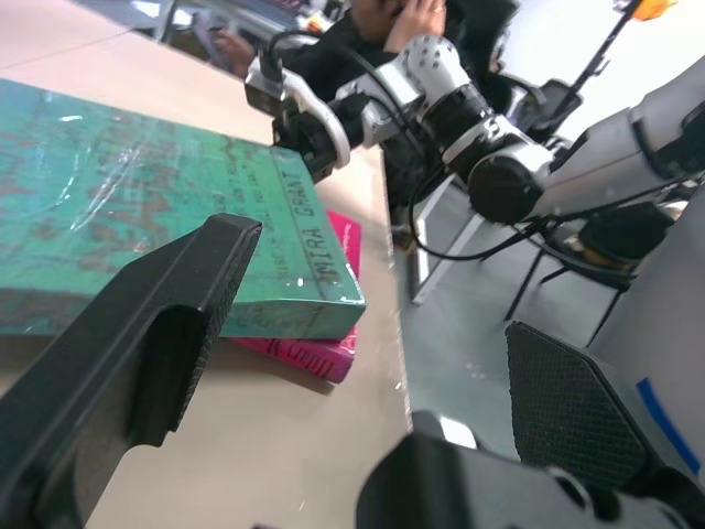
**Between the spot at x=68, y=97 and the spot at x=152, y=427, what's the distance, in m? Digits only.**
0.279

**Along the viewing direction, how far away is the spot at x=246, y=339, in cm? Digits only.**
24.5

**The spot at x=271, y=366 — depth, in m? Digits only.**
0.245

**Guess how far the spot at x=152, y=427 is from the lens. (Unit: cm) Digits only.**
6.6

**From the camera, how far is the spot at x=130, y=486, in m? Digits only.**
0.167

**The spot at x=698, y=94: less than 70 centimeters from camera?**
yep

